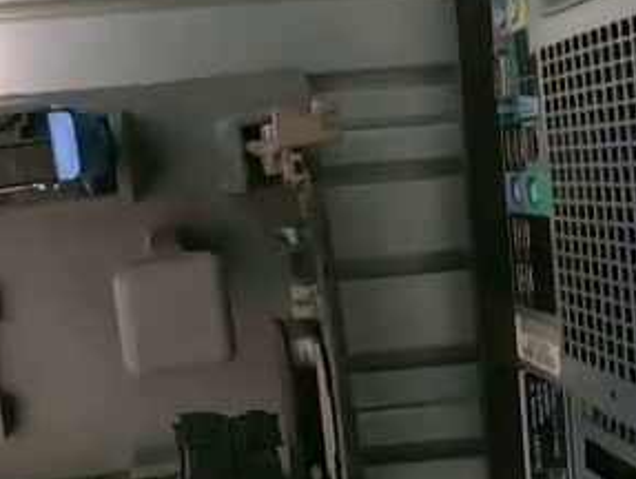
Relative to the camera, the spot at pixel x=468, y=169 sits at a depth of fourteen inches.
Relative to the camera, the spot at pixel x=537, y=380 sits at a depth of fifteen inches.
Relative to the camera, the spot at pixel x=52, y=222 sits at a depth of fourteen inches.
Relative to the camera, the spot at pixel x=346, y=176 sits at a depth of fifteen inches.
Relative to the camera, the spot at pixel x=309, y=227 sits at a depth of twelve inches.
Relative to the camera, the spot at pixel x=384, y=287 sits at a depth of fifteen inches.
The estimated depth of the spot at pixel x=18, y=340 from the camera is fourteen inches.
In the real scene, the spot at pixel x=384, y=287 and the spot at pixel x=537, y=380 are separated by three inches, point to point.
